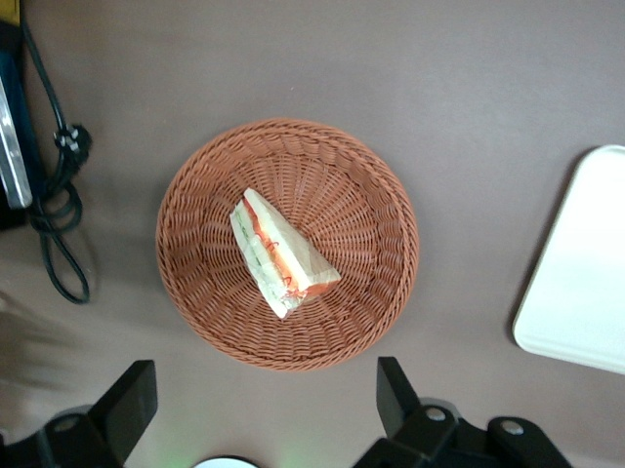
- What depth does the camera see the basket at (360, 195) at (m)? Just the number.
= 0.445
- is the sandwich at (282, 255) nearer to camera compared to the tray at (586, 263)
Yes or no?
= Yes.
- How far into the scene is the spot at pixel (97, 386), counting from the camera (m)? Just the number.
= 0.546
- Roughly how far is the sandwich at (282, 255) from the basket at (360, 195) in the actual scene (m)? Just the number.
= 0.131
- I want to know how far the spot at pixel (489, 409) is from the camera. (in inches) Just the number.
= 20.5
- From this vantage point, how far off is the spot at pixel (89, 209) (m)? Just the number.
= 0.475
